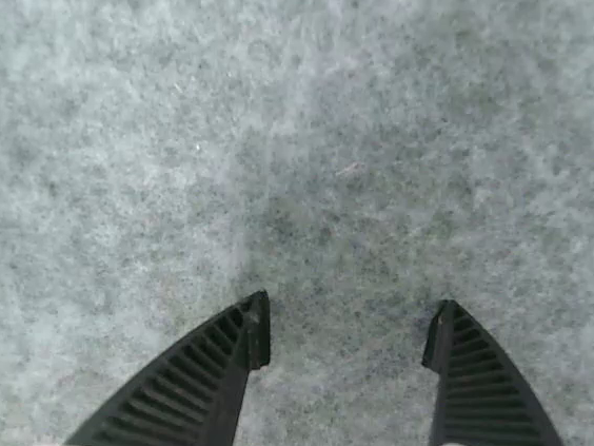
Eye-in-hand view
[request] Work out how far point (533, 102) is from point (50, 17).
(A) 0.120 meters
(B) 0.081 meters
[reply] A
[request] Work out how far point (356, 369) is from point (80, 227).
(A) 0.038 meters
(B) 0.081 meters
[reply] B
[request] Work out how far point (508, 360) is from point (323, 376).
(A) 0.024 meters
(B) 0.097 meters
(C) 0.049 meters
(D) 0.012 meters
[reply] C
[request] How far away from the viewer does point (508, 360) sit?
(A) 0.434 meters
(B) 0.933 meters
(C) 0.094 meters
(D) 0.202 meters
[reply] C
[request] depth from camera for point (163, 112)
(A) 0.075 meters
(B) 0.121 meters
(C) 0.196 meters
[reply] B
